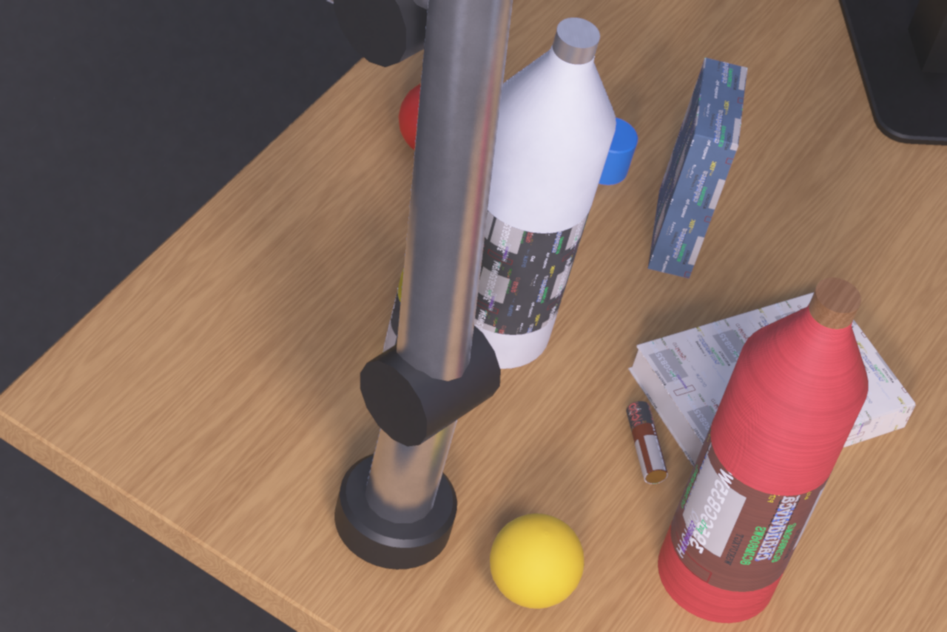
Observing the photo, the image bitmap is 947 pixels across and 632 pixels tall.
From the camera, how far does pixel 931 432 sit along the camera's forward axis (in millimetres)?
1969

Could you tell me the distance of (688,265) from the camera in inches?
79.43

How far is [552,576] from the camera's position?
1.75 metres

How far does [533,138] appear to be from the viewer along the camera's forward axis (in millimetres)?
1756

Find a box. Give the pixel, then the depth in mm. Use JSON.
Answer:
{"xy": [698, 167], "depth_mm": 1937}

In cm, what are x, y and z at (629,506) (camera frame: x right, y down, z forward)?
(11.6, 14.1, 186.8)

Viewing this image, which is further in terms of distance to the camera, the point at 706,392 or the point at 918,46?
the point at 918,46

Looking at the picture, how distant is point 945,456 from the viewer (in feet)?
6.42

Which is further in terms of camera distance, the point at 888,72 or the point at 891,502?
the point at 888,72

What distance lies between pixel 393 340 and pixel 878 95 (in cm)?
56.7

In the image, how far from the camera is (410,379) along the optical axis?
1650mm

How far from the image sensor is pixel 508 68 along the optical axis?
2.15 metres

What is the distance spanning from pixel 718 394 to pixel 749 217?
0.23 m

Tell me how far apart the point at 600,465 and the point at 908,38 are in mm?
593

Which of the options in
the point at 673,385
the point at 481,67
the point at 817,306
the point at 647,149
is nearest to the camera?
the point at 481,67

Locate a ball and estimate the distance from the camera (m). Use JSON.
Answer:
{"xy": [536, 561], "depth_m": 1.745}

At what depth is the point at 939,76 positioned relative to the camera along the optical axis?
7.318ft

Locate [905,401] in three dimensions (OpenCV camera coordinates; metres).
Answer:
(0.333, 0.066, 1.946)

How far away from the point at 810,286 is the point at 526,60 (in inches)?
12.64
